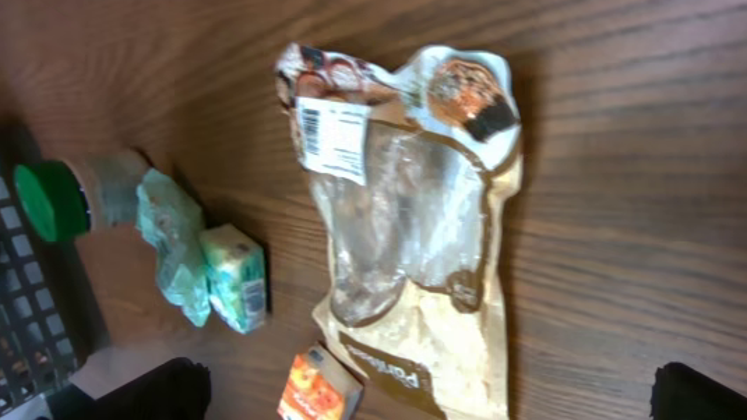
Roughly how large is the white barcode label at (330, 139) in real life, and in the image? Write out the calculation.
Real span ≈ 3.7 cm
Edge pixels: (328, 174), (333, 103)
Span in pixels = √((333 - 328)² + (174 - 103)²) = 71 px
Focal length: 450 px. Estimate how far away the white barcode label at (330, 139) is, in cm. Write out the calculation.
Depth = focal length × real span / span in pixels = 450 × 3.7 / 71 = 23.5 cm
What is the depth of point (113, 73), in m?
0.404
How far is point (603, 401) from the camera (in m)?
0.227
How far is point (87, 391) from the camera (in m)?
0.815
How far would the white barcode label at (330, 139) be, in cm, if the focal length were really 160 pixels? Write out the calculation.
Depth = focal length × real span / span in pixels = 160 × 3.7 / 71 = 8.3 cm
